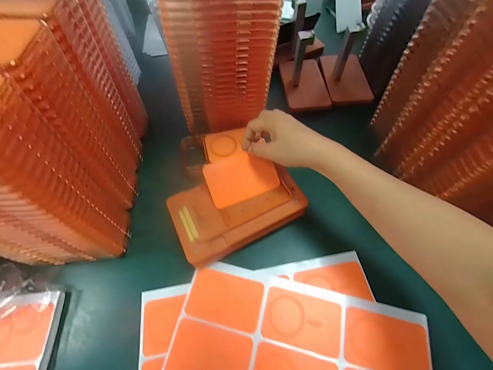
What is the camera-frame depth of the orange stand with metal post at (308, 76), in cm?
51.7
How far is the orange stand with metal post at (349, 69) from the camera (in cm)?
52.4
